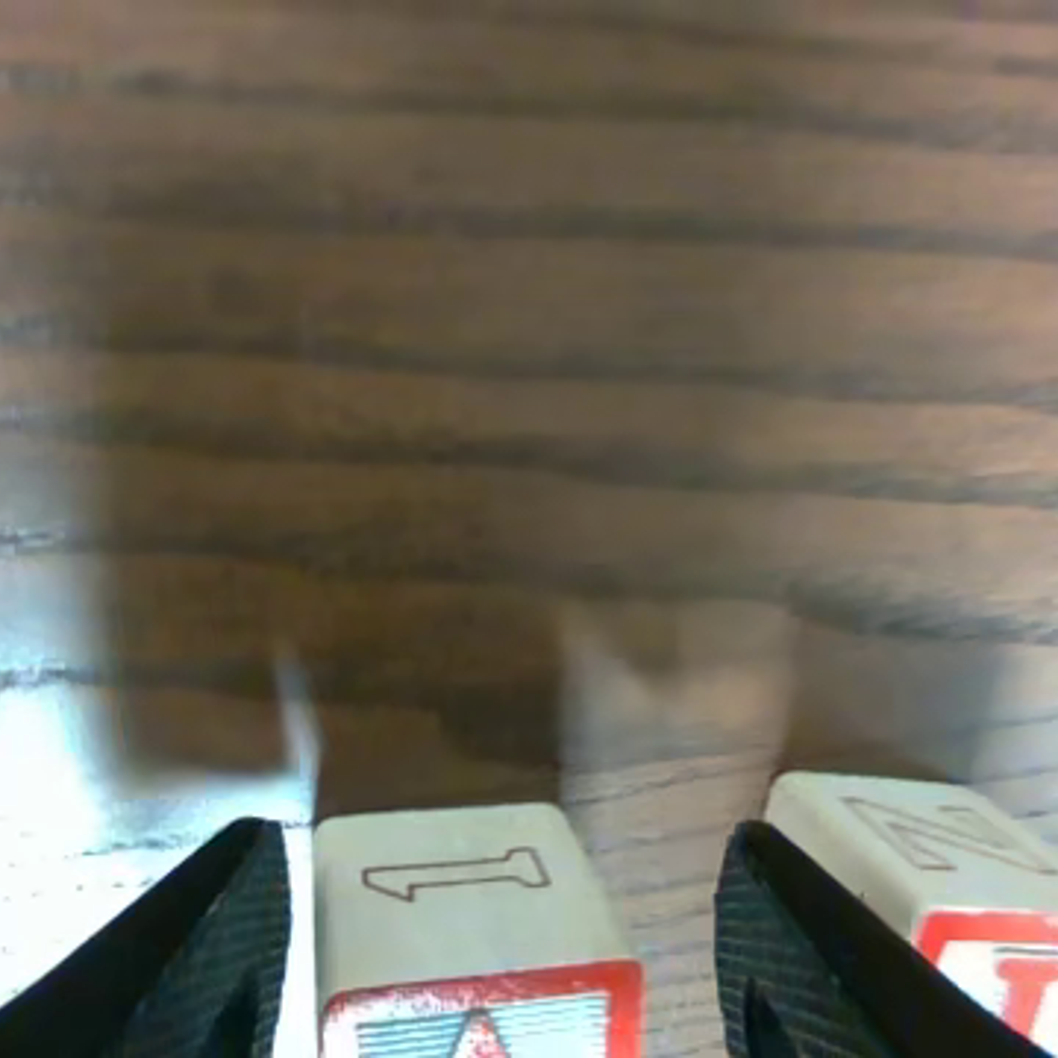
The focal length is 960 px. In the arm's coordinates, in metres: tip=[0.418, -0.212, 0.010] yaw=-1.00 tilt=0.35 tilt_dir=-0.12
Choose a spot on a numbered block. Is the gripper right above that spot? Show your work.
Numbered block: pixel (477, 965)
Where the gripper would land: (486, 867)
Error right in the image ≈ -0.004 m
Error up in the image ≈ -0.002 m
Image right, in the arm's axes = (cos(yaw), sin(yaw)) = (cos(-1.00), sin(-1.00)) = (0.540, -0.841)
Image up, in the arm's axes = (-sin(yaw), cos(yaw)) = (0.841, 0.540)
Move = error right · image right + error up · image up = -0.004 · (0.540, -0.841) + (-0.002) · (0.841, 0.540) = (-0.004, 0.002) m
Goal = tip + move = (0.418, -0.212) + (-0.004, 0.002) = (0.414, -0.210) m
Distance to move = √((-0.004)² + 0.002²) = 0.004 m
Lined up (within 0.02 m)? 0.004 < 0.02, so yes
